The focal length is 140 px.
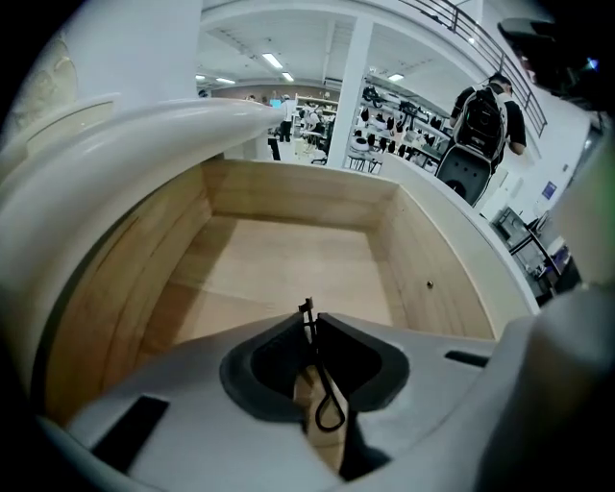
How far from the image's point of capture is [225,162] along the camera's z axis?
0.16 m

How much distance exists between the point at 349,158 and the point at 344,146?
59.6 centimetres

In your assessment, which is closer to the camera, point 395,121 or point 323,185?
point 323,185

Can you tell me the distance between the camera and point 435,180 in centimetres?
14.1

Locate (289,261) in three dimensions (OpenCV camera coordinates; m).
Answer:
(-0.023, 0.023, 0.168)

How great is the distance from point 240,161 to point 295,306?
7.27 inches

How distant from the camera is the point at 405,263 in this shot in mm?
151

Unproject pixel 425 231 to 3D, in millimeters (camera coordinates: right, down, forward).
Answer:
(120, -12, 126)

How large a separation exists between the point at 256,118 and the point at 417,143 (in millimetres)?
2279

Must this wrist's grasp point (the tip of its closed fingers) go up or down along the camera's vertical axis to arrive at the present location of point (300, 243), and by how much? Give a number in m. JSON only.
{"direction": "up", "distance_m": 0.052}

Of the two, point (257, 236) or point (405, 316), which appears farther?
point (257, 236)

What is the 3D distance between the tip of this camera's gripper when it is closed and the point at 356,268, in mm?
82

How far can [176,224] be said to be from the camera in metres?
0.14

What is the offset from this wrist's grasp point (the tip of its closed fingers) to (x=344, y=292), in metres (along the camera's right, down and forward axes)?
(0.030, 0.000, 0.039)

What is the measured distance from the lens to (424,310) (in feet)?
0.36

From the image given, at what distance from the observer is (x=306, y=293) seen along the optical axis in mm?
145

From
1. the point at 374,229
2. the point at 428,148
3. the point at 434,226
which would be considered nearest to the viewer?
the point at 434,226

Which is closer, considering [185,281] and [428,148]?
[185,281]

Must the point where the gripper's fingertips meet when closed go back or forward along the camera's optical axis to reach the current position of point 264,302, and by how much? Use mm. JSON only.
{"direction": "forward", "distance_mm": 24}

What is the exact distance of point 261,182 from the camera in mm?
180

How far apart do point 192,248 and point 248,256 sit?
8.3cm

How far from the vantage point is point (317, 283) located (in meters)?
0.15

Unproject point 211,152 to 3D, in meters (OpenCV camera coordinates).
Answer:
(-0.064, -0.059, 0.075)

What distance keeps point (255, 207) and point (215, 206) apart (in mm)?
67

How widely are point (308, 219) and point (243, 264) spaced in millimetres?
112

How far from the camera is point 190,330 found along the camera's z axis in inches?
4.06

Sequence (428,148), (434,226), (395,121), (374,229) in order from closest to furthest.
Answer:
(434,226) → (374,229) → (428,148) → (395,121)
